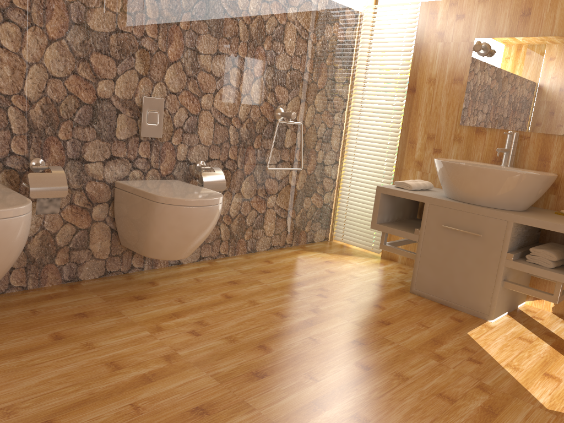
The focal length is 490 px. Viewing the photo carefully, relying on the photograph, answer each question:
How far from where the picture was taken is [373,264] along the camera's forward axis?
334 cm

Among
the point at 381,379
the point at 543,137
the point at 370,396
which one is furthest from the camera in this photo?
the point at 543,137

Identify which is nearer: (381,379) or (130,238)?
(381,379)

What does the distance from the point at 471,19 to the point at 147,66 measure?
1963mm

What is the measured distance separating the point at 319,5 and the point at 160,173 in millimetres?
1562

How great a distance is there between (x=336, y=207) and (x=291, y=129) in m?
0.83

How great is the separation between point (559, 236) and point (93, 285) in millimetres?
2499

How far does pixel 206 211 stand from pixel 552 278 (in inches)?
65.1

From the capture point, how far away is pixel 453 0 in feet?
10.0

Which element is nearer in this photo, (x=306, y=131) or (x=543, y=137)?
(x=543, y=137)

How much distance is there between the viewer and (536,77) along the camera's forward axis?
2749 mm

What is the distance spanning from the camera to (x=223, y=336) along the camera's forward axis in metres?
2.02

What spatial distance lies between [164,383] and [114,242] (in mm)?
1061

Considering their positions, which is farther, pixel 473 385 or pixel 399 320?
pixel 399 320

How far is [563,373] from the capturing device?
2034 mm

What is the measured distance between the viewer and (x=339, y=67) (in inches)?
136

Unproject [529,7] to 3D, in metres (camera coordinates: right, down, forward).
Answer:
(1.39, -1.15, 2.76)

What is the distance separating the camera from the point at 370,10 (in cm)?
350

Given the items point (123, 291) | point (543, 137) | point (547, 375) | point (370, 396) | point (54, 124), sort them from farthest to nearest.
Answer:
point (543, 137)
point (123, 291)
point (54, 124)
point (547, 375)
point (370, 396)

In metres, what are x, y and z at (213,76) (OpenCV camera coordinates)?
(-0.38, -0.75, 2.70)

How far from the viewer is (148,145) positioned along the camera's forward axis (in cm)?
251

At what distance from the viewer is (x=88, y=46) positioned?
2.19 m

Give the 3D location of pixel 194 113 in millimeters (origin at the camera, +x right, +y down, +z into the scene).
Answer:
(-477, -534, 2668)
